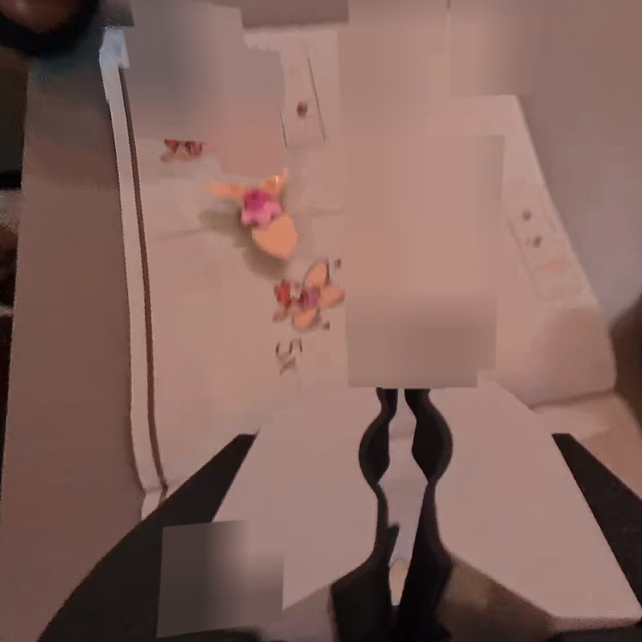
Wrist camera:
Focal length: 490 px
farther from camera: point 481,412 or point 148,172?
point 148,172

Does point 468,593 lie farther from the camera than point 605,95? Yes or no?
No

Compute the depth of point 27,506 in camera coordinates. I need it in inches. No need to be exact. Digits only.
7

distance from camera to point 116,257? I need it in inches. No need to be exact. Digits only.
9

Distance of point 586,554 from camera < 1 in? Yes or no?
No

